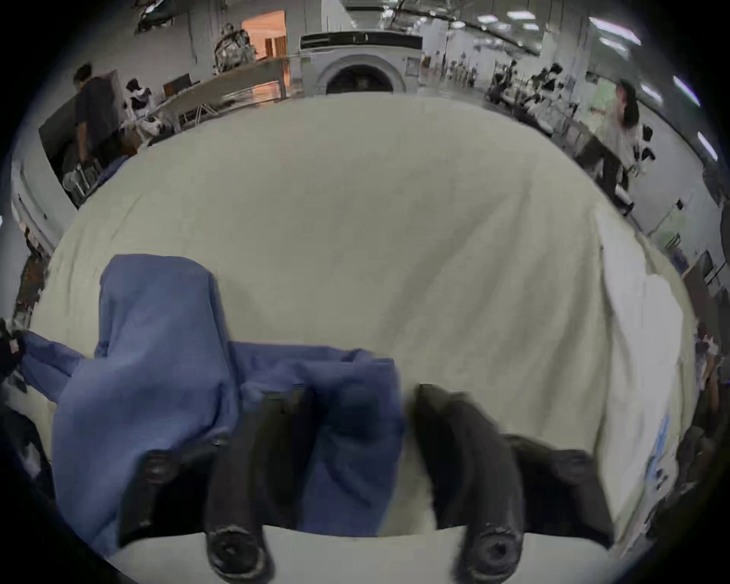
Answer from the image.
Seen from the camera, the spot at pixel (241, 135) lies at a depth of 0.25 meters.
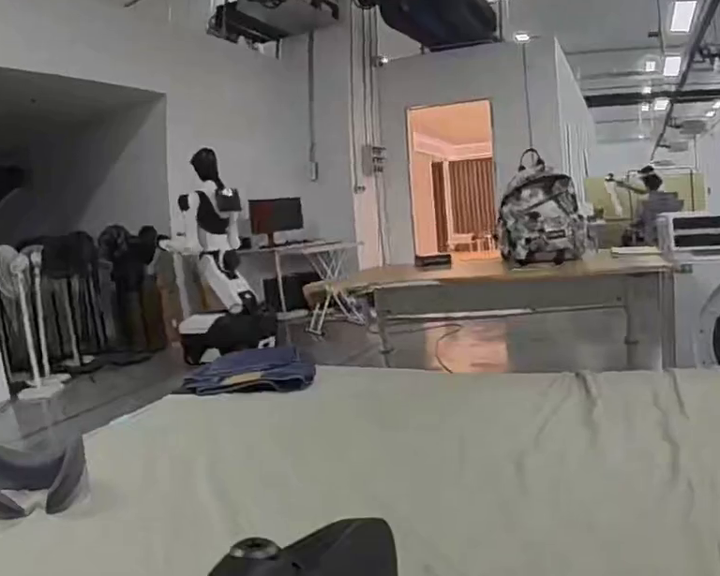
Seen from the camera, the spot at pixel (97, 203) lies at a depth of 5.45 meters.
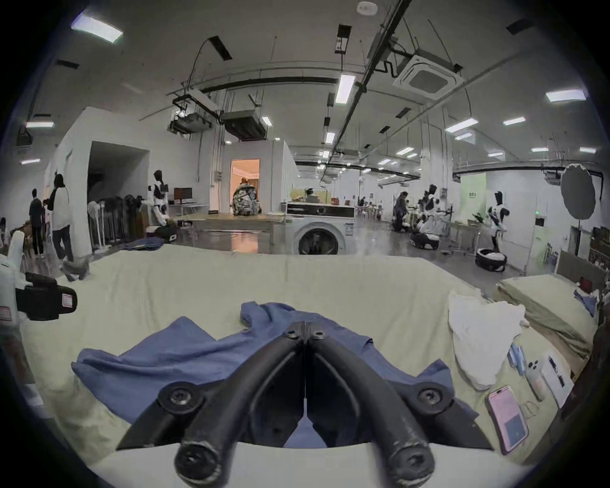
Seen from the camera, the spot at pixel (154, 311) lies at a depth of 0.37 meters.
